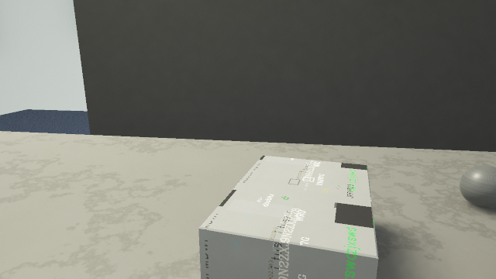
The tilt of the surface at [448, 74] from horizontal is 90°.
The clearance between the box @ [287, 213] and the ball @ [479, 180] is 0.10m.
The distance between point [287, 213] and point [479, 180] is 0.21m.
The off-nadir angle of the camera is 75°.
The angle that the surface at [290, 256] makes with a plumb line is 0°.
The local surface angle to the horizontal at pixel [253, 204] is 0°.
